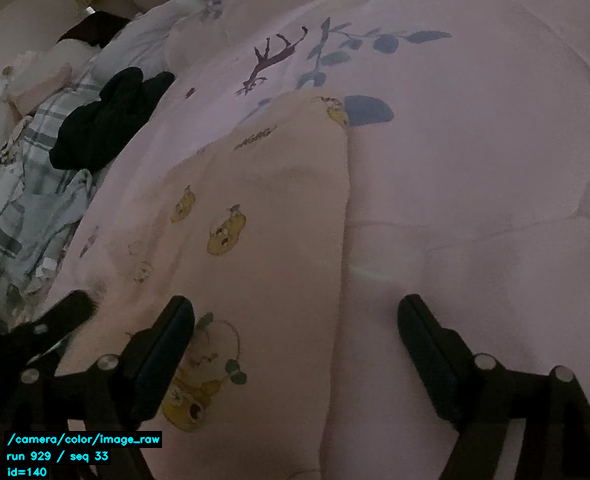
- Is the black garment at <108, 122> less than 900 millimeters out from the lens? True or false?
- true
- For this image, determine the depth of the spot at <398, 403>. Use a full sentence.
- Measured from the camera, the spot at <398, 403> is 87 millimeters away.
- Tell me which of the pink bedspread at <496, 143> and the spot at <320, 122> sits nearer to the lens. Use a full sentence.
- Measured from the camera, the closer of the pink bedspread at <496, 143> and the spot at <320, 122> is the pink bedspread at <496, 143>.
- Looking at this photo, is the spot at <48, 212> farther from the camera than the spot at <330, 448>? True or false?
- true
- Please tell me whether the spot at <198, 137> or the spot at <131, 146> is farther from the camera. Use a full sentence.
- Of the two, the spot at <198, 137> and the spot at <131, 146>, the farther is the spot at <131, 146>.
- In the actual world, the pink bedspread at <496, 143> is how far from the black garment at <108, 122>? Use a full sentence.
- The vector from the pink bedspread at <496, 143> to the black garment at <108, 122> has a length of 654 millimeters.
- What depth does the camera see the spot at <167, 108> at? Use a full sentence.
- The range from the camera to the spot at <167, 108> is 481 millimeters.
